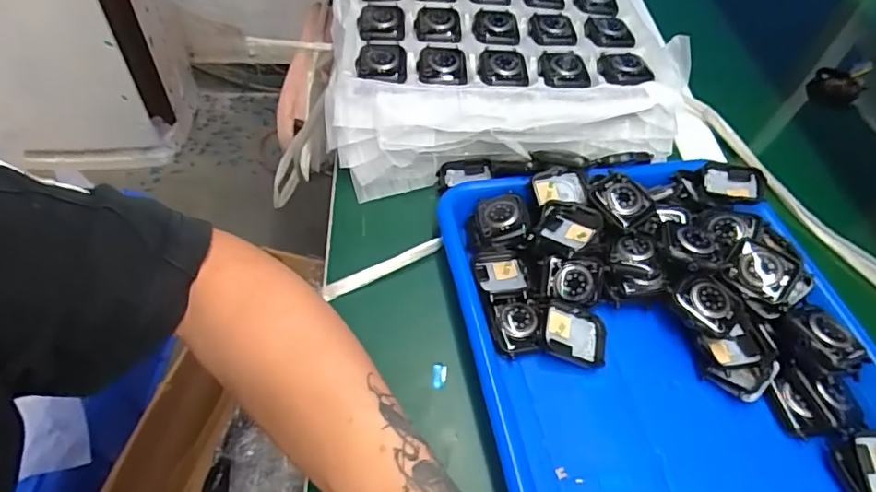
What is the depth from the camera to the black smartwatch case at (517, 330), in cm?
35.0
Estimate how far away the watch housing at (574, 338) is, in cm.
34.9
